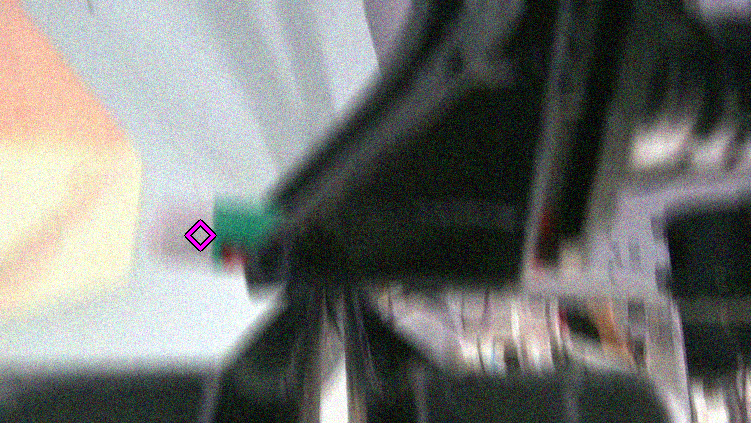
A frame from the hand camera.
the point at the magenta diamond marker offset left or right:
left 0.037 m
